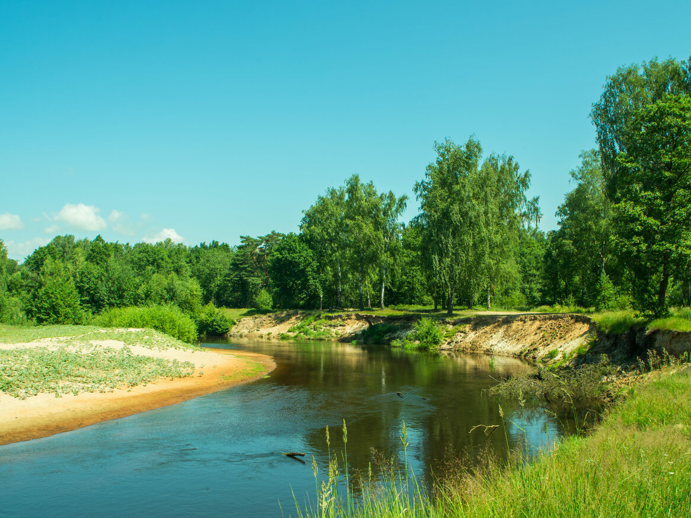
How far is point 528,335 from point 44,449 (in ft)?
111

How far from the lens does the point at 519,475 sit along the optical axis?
6653 mm

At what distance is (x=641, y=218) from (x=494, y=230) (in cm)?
2107

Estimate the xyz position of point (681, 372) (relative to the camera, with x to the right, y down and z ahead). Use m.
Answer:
(10.68, 3.61, 14.75)

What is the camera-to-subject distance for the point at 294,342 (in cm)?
5658

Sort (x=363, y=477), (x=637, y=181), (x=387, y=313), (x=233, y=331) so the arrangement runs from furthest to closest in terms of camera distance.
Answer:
(x=233, y=331) > (x=387, y=313) > (x=637, y=181) > (x=363, y=477)

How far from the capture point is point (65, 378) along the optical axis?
76.7 feet

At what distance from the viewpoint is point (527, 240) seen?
67833mm

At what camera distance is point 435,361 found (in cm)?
3589

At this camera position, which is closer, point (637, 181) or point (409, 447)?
point (409, 447)

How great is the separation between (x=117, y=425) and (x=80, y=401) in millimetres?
3656

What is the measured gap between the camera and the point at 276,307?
7941cm

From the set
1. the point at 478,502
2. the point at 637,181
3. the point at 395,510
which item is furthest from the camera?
the point at 637,181

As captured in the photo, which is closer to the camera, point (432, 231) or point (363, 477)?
point (363, 477)

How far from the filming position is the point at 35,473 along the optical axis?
12958 millimetres

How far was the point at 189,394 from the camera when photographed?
2394cm

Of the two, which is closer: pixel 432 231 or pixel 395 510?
pixel 395 510

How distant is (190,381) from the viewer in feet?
87.9

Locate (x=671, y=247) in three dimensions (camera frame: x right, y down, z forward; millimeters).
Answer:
(15826, -570, 22520)

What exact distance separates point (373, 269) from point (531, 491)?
53321 millimetres

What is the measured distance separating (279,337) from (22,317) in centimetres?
2990

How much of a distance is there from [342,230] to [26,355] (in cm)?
3930

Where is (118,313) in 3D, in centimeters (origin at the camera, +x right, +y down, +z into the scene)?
(-2259, 552, 5043)
